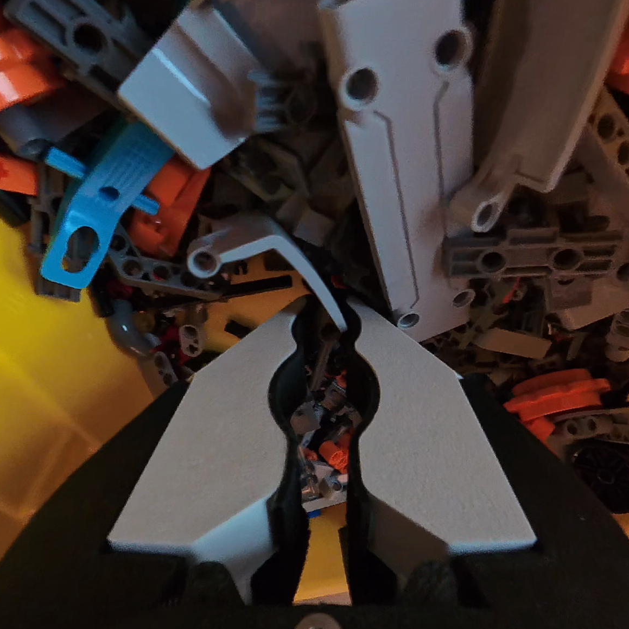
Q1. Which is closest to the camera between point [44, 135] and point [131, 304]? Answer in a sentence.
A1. In the comparison between point [44, 135] and point [131, 304], the closer to the camera is point [44, 135].

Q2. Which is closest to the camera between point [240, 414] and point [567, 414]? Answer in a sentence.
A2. In the comparison between point [240, 414] and point [567, 414], the closer to the camera is point [240, 414].

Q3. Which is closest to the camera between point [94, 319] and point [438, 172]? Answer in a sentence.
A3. In the comparison between point [94, 319] and point [438, 172], the closer to the camera is point [438, 172].

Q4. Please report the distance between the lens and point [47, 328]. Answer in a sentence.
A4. The range from the camera to point [47, 328] is 12.9 centimeters.

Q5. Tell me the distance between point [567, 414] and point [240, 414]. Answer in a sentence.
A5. The distance of point [567, 414] from point [240, 414] is about 14.2 centimeters.

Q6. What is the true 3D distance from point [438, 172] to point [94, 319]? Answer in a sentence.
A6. The distance from point [438, 172] to point [94, 319] is 11.8 centimeters.

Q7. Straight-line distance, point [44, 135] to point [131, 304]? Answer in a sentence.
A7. Going straight from point [44, 135] to point [131, 304] covers 6.6 centimeters.

